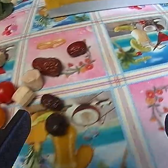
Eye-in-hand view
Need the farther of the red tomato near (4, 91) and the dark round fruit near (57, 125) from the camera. the red tomato
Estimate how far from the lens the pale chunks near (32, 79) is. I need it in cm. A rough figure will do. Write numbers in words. twenty-two centimetres
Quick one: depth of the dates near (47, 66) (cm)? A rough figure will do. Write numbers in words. twenty-three centimetres
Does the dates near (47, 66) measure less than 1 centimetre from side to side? no
